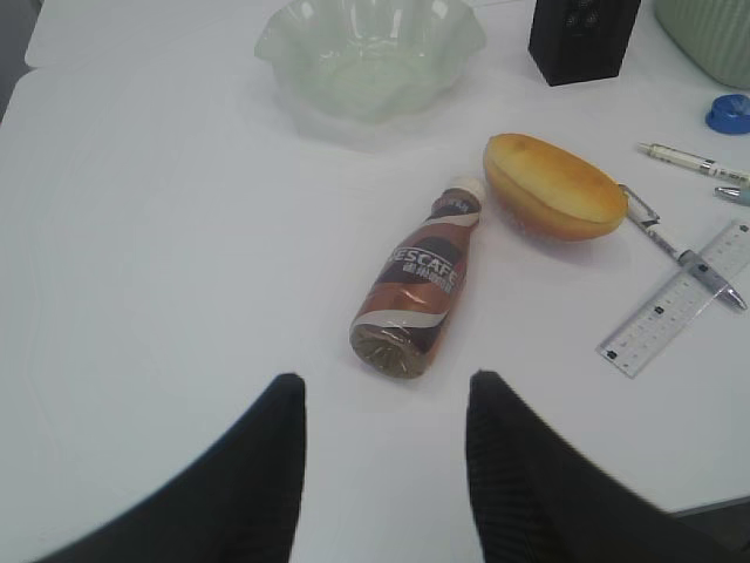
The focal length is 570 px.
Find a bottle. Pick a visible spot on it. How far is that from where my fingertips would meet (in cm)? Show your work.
Where the fingertips would meet: pixel (387, 413), depth ≈ 12.0 cm
Bottle: pixel (418, 289), depth ≈ 36.7 cm
Ahead = object depth - fingertip depth = 36.7 - 12.0 = 24.7 cm
Right of the fingertips ≈ 2.5 cm
Down from the fingertips ≈ -1.4 cm
Distance = √(ahead² + right² + down²) = √(24.7² + 2.5² + (-1.4)²) = 24.9 cm
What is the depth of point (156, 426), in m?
0.379
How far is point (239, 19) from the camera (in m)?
0.693
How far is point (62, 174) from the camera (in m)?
0.539
